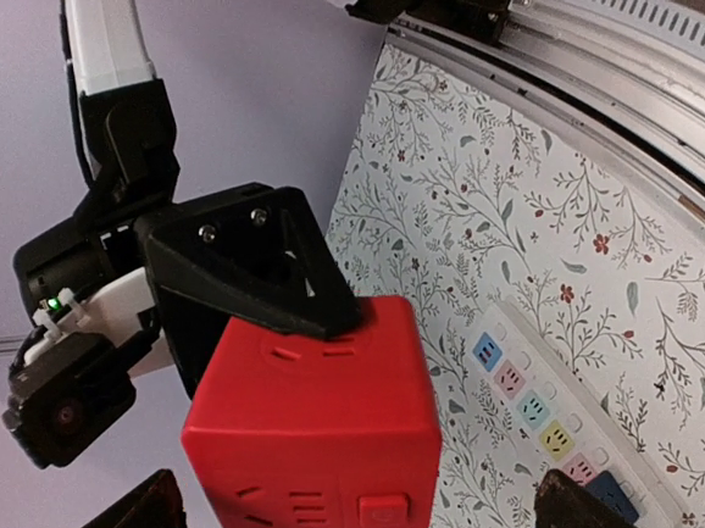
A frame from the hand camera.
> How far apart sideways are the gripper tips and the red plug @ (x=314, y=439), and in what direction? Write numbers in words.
left by ten millimetres
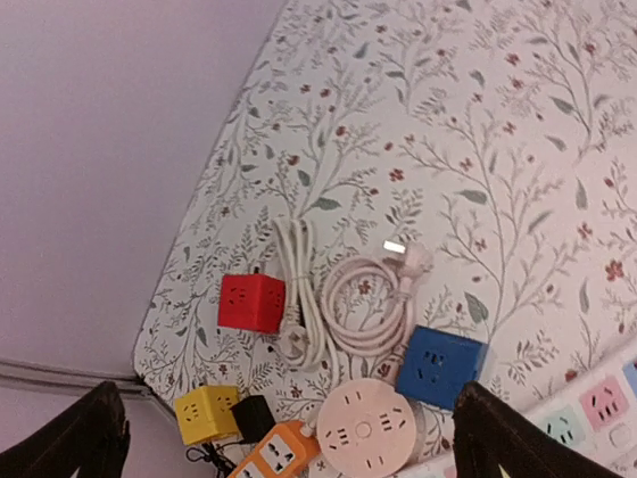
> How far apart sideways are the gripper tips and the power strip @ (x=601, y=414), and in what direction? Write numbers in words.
right by two hundred thirty-nine millimetres
